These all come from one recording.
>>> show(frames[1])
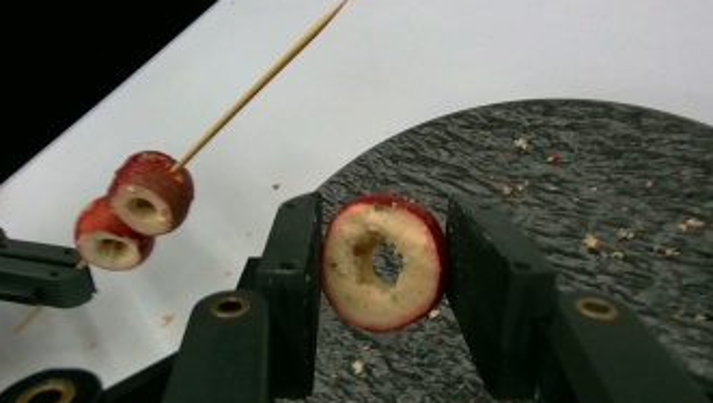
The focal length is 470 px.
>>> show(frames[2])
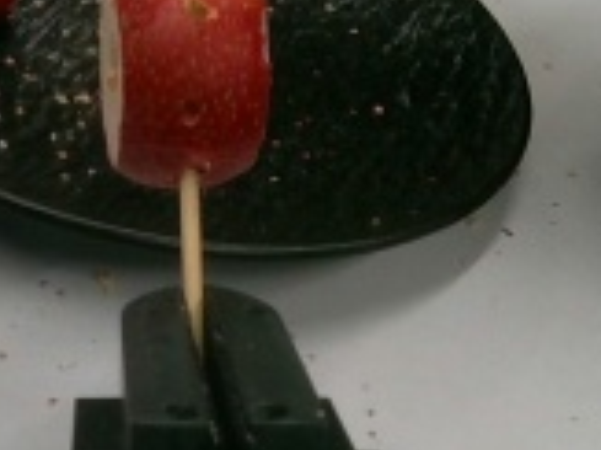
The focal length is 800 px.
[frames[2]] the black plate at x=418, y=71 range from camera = 260 mm.
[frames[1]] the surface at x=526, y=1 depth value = 275 mm.
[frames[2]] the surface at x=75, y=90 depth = 210 mm.
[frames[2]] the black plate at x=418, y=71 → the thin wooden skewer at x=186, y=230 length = 173 mm.
